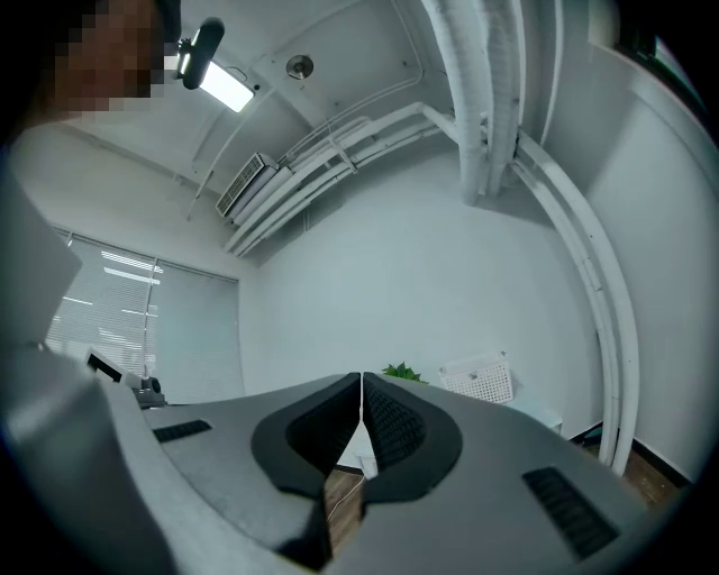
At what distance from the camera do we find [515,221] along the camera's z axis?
954 mm

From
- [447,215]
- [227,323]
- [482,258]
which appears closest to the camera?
[482,258]

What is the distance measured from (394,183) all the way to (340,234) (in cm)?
74.8

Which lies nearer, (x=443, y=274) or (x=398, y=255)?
(x=443, y=274)

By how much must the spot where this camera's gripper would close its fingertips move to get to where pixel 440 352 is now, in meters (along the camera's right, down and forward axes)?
(0.546, 0.384, 0.950)

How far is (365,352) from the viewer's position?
1.312 m

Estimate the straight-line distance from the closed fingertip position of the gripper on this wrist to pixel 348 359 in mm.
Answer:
1384

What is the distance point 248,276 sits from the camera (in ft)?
7.213

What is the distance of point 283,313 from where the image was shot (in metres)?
1.877

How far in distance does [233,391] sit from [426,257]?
2.423 m

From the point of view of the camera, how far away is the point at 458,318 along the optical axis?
3.434ft

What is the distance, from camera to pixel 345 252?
63.45 inches

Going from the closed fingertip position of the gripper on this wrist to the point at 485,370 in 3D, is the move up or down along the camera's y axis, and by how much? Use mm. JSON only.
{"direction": "down", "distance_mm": 336}

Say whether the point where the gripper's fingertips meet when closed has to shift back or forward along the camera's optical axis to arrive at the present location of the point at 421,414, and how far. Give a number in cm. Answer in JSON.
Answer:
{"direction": "back", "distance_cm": 5.3}

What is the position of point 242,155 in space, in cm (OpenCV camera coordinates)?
(-147.0, -162.9, 149.6)

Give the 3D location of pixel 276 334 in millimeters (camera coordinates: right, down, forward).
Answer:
(-1022, 553, 1874)

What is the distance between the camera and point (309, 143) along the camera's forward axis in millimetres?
1399

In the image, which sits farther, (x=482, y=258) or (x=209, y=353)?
(x=209, y=353)

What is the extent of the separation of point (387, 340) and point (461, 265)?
78.0 cm

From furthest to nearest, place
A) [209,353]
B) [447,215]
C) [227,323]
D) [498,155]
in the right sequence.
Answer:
[227,323]
[209,353]
[447,215]
[498,155]

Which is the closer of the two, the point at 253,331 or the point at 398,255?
the point at 398,255

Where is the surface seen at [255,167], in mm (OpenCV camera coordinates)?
(-1018, -1153, 1260)

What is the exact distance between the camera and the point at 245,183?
1353mm

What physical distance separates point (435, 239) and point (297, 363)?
176.3 centimetres

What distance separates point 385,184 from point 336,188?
0.675m

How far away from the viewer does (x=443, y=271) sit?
3.802 ft

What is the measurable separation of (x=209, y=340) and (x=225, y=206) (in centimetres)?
154.4
